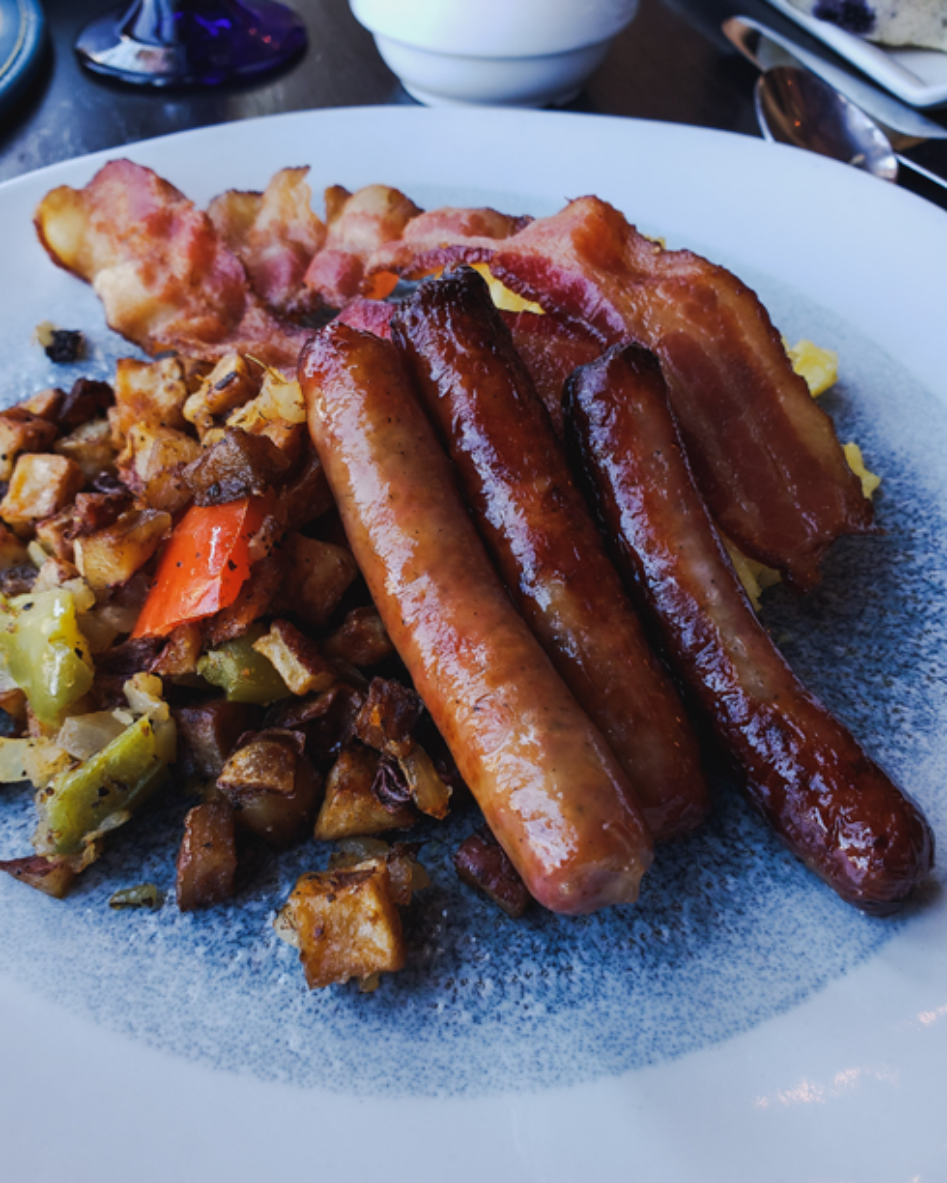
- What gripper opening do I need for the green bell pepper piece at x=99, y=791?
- 1.1 cm
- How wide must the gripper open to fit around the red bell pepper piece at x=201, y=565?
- 1.4 cm
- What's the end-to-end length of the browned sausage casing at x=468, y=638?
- 9.4 cm
